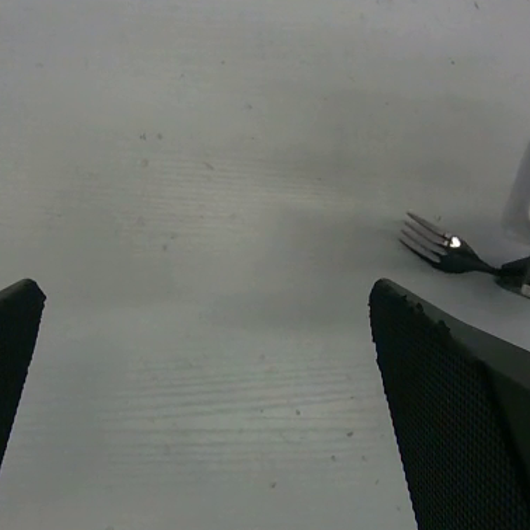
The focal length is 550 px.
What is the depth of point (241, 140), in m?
0.298
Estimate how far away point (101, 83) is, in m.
0.283
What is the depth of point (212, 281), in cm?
28.9
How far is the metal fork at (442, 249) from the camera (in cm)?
33.7
